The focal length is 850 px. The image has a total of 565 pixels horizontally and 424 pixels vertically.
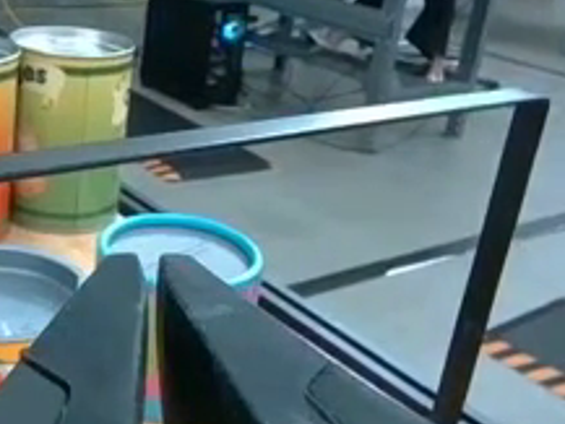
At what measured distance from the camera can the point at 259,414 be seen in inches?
2.70

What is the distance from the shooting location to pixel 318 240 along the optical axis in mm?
2727

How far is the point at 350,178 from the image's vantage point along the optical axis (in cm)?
333.0

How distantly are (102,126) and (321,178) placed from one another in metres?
2.866

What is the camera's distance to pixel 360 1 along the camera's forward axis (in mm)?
3999

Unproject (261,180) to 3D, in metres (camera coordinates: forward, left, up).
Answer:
(3.163, 0.088, 0.116)

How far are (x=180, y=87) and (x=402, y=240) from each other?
180.4cm

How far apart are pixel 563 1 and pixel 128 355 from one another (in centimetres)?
637.5

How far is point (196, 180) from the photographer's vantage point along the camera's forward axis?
3.090 meters

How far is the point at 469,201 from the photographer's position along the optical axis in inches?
128.09

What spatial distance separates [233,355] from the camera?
79 millimetres

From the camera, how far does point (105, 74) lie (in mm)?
416

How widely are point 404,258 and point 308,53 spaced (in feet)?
6.175

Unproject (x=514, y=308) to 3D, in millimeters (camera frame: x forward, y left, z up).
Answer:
(2462, -588, -249)

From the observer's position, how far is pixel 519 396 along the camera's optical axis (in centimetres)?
205.7

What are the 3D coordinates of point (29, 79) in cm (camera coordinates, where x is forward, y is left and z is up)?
(40.9, 12.6, 6.6)
